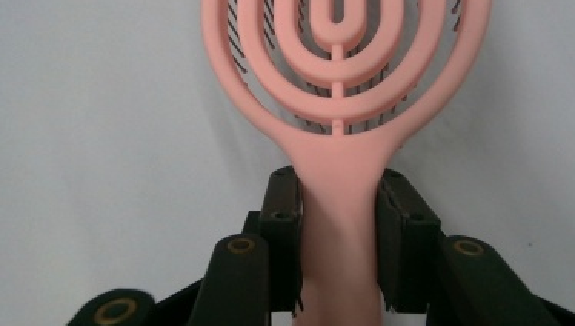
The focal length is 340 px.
Determine whether the spot at pixel (182, 48) or the pink hairbrush at pixel (337, 76) is closer to the camera. -> pink hairbrush at pixel (337, 76)
What is the depth value of the spot at pixel (5, 151) in centimetres? Leave out the unit. -> 14.4
Looking at this photo, what's the depth of the spot at pixel (180, 76) in centimetres? Leave out the unit. -> 13.7
Depth reading at the spot at pixel (148, 226) in centimetres? Leave out the unit. -> 13.1
How far is the spot at pixel (113, 97) from where the picture was taken in centimetres? Leave out the unit. -> 14.0
